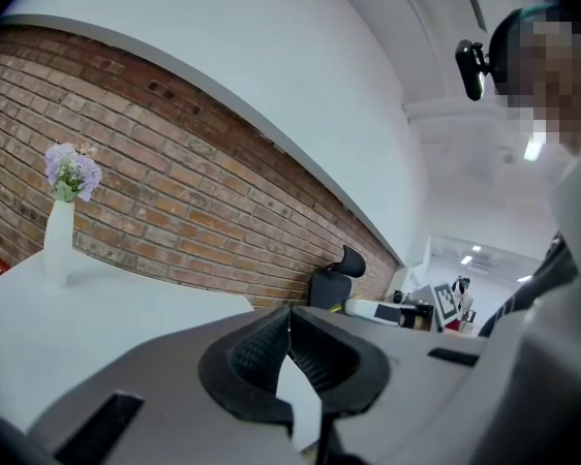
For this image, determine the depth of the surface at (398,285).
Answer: 223.2 centimeters.
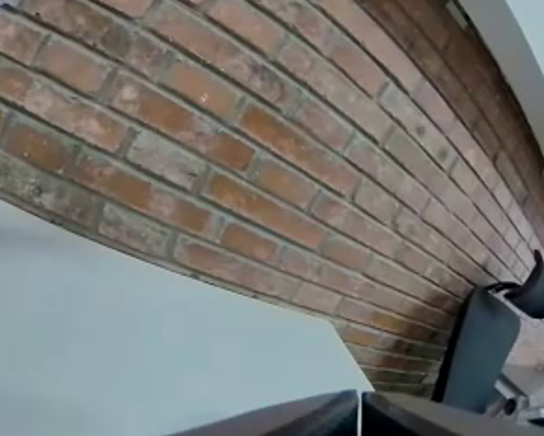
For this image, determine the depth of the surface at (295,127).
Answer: 46.5 centimeters.
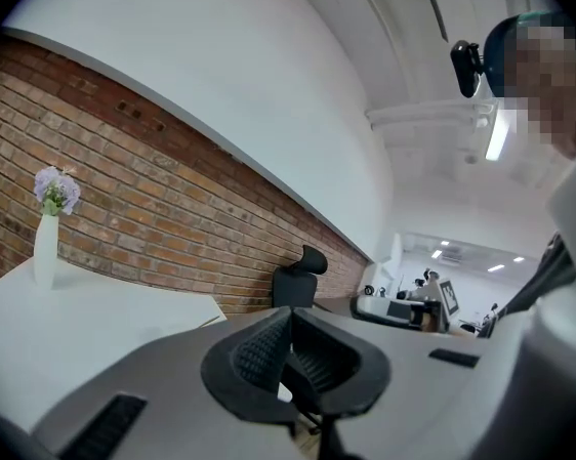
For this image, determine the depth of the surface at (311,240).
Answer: 126.8 centimeters.
